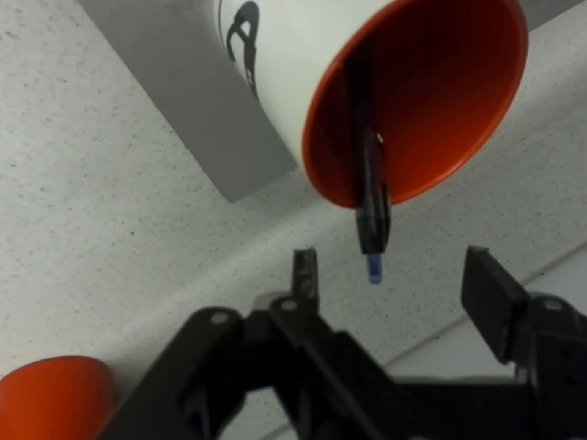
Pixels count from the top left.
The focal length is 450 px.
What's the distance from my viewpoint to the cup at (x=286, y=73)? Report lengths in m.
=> Approx. 0.137 metres.
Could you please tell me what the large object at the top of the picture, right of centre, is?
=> It is a white cup with an orange-red inside.
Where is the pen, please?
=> Partly inside the cup
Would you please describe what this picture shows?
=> A white cup with an orange-red inside holds a dark pen sticking out of its opening, above a speckled pale surface, with an orange object at the lower left and black gripper fingers at the bottom.
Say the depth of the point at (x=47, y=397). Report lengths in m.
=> Approx. 0.320 metres.
